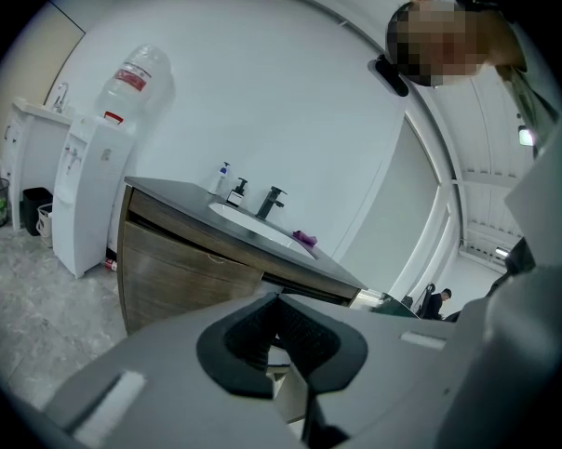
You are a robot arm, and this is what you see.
Operator: what depth is the spot at (285, 148) at
Round it. Spell it out.
Robot: Seventy centimetres
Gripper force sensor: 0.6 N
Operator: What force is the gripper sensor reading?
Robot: 0.6 N
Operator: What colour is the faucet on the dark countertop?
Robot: The faucet is black.
Operator: Determine whether the spot at (159, 218) is positioned at a distance of less than 20 centimetres from the camera. Return a boolean.
Robot: False
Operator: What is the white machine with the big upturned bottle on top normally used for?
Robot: It is a water dispenser, used for serving drinking water.
Operator: How far is the spot at (310, 112) beyond the cabinet at (186, 270) as seen from the camera? Round it. Spell it out.
Robot: Forty-one centimetres
Operator: Give me the range from the camera to the spot at (252, 221). Round it. Spell it out.
Robot: Sixty-four centimetres
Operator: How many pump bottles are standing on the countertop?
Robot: There are two pump bottles on the countertop.
